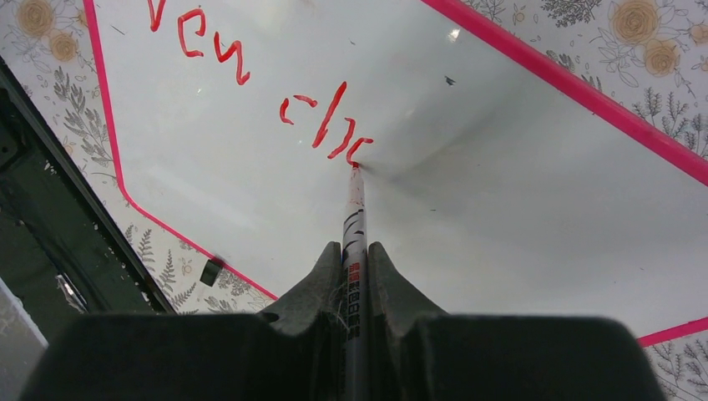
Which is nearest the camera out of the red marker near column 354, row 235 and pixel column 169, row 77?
Pretty sure it's the red marker near column 354, row 235.
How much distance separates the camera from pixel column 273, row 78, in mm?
Close to 181 mm.
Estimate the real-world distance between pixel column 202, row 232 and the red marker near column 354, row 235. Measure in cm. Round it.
~21 cm
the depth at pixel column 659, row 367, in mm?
About 340 mm from the camera.
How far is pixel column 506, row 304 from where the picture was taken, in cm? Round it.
Looks like 22 cm.
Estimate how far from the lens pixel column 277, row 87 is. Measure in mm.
Maybe 184 mm.
